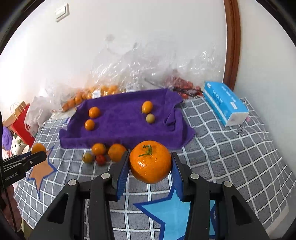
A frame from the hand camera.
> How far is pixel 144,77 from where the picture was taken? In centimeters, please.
37.5
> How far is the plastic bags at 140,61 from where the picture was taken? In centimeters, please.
35.0
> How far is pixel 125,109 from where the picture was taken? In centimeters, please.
37.5
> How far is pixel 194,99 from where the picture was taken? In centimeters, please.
36.0
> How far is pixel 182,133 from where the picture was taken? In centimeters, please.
24.9
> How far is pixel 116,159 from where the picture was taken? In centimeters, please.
23.1
